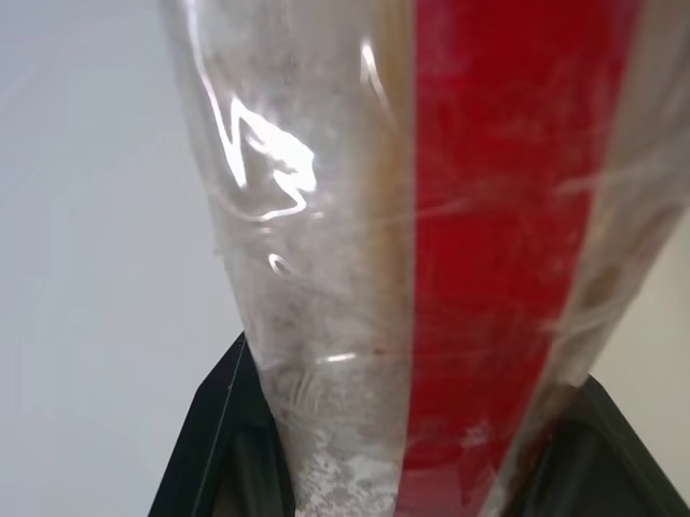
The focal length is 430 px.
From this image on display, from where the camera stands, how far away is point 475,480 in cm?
6.8

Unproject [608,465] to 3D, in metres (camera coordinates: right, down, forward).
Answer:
(0.040, 0.032, 0.064)

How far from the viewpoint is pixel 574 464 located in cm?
6.7

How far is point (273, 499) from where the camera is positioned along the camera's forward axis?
66 millimetres

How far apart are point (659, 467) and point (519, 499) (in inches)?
0.84

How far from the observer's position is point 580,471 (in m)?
0.066

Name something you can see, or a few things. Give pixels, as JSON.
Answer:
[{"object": "red label strip", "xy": [496, 214]}]

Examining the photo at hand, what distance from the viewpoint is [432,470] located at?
0.068m

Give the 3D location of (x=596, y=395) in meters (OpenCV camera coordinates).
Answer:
(0.042, 0.023, 0.070)

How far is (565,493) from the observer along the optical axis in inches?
2.64

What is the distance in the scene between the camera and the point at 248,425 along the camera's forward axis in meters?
0.064

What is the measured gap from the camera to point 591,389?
7.1 cm
